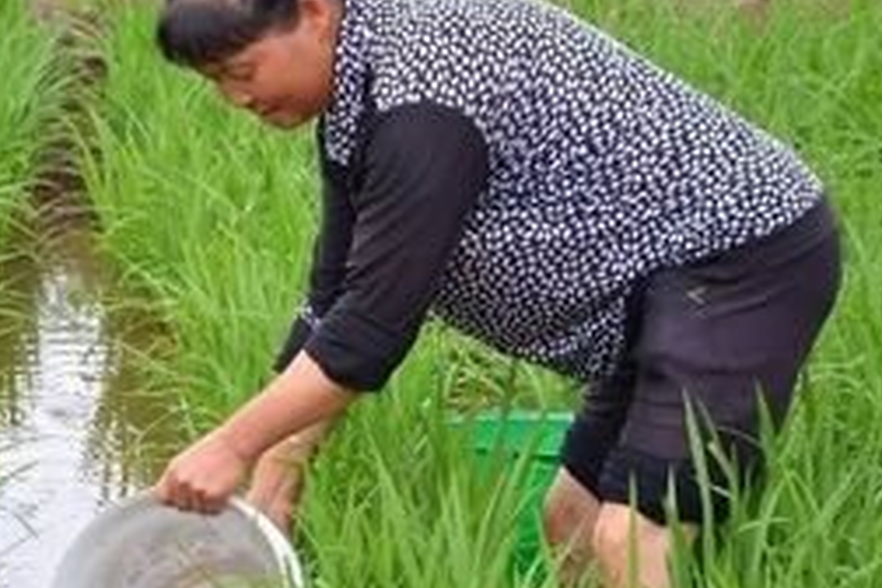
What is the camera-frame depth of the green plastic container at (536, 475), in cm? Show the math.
Edge pixels: (547, 411), (519, 577)
Real size parallel to the image plane ≈ 22.4 cm
Apparent size = √((547 - 519)² + (577 - 411)²) = 168 px
Focal length ≈ 2610 px
Distance = focal length · real size / apparent size = 2610 · 22.4 / 168 = 348.0 cm
